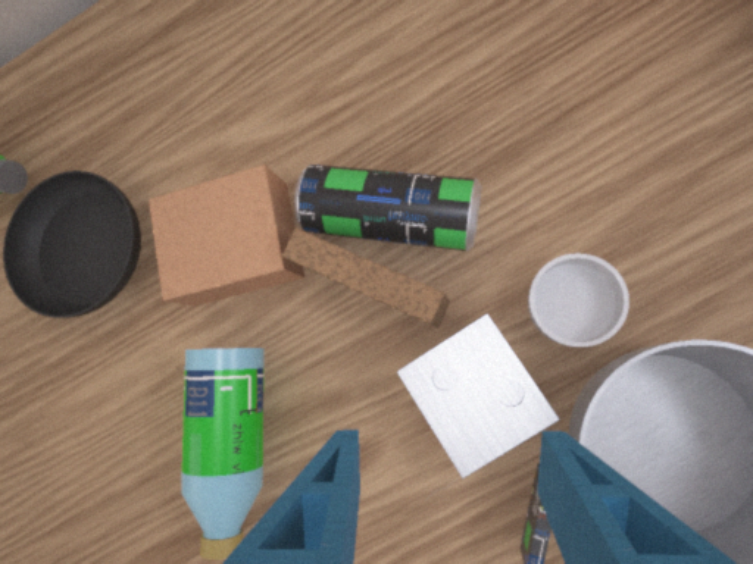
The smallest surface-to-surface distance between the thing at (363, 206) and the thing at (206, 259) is 1.2 cm.
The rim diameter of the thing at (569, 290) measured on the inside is 5.8 cm.
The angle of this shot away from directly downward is 14 deg.
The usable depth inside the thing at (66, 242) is 2.5 cm.
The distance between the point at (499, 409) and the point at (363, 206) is 16.7 cm.
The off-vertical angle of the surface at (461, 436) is 90 deg.
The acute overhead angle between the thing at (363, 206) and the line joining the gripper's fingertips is 9 deg.
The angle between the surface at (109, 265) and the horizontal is 0 deg.
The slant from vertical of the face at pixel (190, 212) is 90 deg.
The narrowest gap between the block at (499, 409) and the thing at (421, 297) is 1.3 cm.
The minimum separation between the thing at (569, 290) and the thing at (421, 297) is 5.7 cm.
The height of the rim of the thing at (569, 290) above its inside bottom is 2.0 cm.
